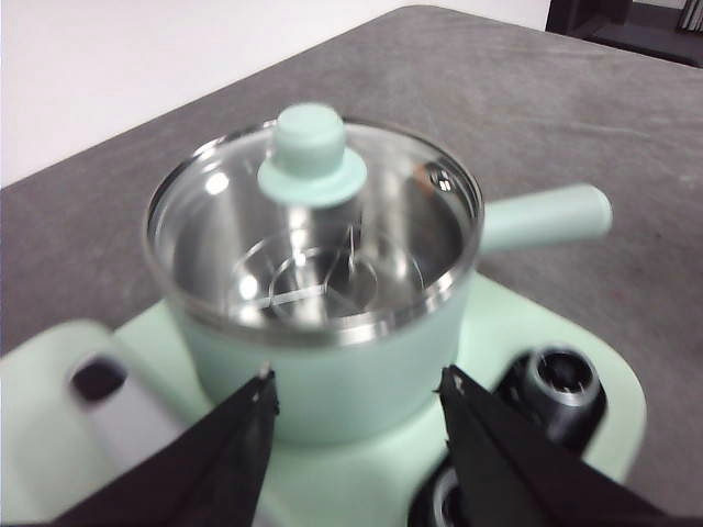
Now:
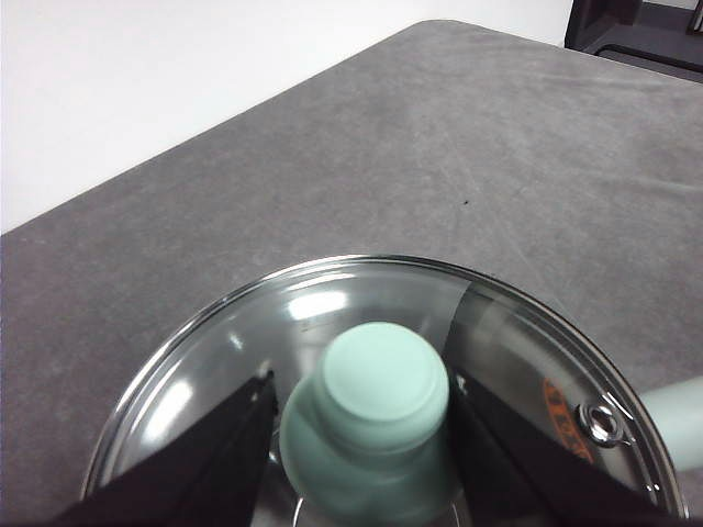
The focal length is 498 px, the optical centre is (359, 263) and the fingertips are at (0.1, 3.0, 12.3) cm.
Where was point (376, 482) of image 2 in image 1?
[313, 185]
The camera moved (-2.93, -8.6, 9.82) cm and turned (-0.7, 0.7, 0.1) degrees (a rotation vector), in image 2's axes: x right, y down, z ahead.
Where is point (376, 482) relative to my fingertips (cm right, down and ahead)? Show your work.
Same point in image 1: (313, 185)
Lens distortion: small
Without the rotation = (313, 185) rotated by (0.7, -0.7, -0.1) degrees = (307, 179)
Shift in y = 179 - 482 = -303 px
Pixels from centre = 179 - 263 = -84 px
Depth = (focal length * move down - pixels from centre * move ahead) / shift = (498 * (-8.6) - (-84) * 9.82) / (-303) = (-4282.8 - (-824.88)) / (-303) = -3457.92 / (-303) = 11.4 cm
Right of the camera = (x - centre x) * depth / focal length = (376 - 359) * 11.4 / 498 = 0.4 cm
Down from the camera = (y - centre y) * depth / focal length = (482 - 263) * 11.4 / 498 = 5.0 cm
From the fingertips = (right, down, depth) - fingertips = (0.4, 5.0, 11.4) - (0.1, 3.0, 12.3) = (0.3, 2.0, -0.9) cm
Between the fingers? maybe
